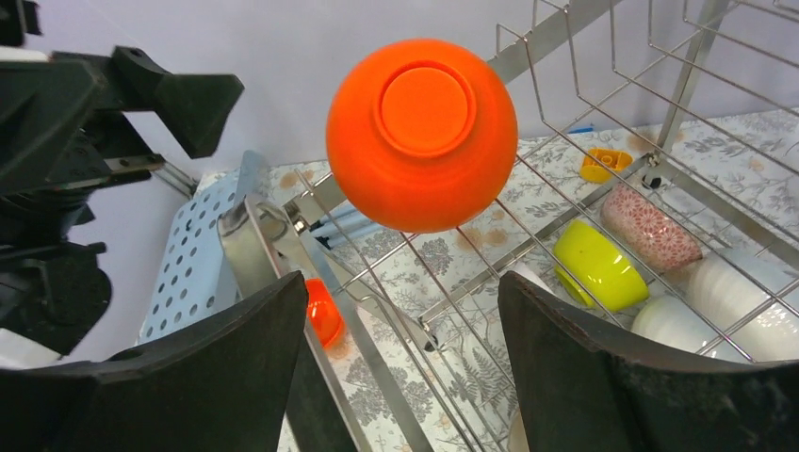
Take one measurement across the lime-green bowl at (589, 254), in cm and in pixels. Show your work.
Real size ≈ 9.6 cm
Edges: (560, 236), (627, 307)
Apparent size = √((627 − 560)² + (307 − 236)²) = 98 px
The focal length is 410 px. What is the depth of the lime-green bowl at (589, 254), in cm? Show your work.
Distance from the camera = focal length × real size ÷ apparent size = 410 × 9.6 ÷ 98 = 40.2 cm
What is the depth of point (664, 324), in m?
0.363
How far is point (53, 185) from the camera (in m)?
0.219
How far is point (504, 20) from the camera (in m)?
0.489
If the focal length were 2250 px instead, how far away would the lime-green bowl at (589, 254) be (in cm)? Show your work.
Distance from the camera = focal length × real size ÷ apparent size = 2250 × 9.6 ÷ 98 = 220.4 cm
